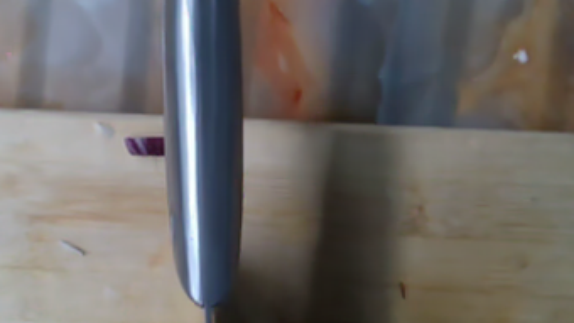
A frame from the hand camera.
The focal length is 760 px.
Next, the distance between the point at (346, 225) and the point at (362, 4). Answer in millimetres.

roughly 84 millimeters

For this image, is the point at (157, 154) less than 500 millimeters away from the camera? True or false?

true

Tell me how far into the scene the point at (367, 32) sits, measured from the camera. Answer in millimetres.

roughly 295 millimeters

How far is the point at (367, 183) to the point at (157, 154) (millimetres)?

roughly 76 millimeters

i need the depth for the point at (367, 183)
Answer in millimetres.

roughly 278 millimeters

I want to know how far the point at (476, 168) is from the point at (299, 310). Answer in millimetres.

roughly 81 millimeters

